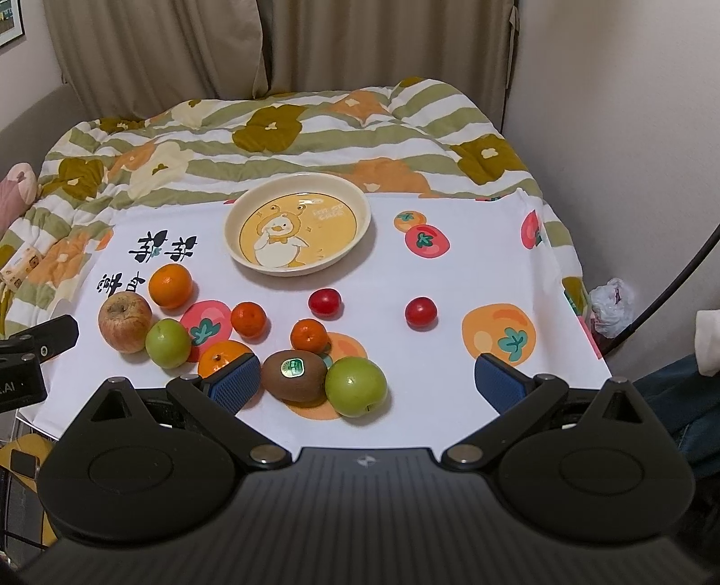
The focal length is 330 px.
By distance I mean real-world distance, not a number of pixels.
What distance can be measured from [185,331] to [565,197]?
1.117 m

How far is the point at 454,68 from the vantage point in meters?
1.224

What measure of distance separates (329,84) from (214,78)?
19.78 inches

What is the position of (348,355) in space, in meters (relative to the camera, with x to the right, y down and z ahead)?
(-0.016, 0.079, 0.337)

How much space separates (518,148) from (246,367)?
57.11 inches

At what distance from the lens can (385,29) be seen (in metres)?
1.086

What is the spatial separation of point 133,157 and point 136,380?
104.1 centimetres

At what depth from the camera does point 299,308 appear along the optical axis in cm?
37.4

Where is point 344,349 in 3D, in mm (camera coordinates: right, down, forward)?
(-20, 74, 341)

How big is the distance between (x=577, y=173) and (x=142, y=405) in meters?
1.133

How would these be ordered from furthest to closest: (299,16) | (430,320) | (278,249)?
(299,16)
(278,249)
(430,320)

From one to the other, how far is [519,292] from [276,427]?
0.314 meters

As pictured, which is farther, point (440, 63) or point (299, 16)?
point (440, 63)

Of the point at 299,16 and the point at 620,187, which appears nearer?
the point at 620,187

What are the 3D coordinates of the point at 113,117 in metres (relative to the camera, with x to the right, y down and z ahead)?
(-1.289, -0.824, 1.210)

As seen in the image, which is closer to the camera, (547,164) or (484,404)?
(484,404)

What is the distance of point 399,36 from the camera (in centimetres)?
111.1

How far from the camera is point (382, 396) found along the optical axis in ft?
0.899

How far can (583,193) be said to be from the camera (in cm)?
84.6

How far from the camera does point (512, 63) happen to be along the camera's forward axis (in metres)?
1.111

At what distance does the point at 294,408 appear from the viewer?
299mm

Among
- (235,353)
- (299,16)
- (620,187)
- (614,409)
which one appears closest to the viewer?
(614,409)

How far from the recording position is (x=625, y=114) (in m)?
0.581
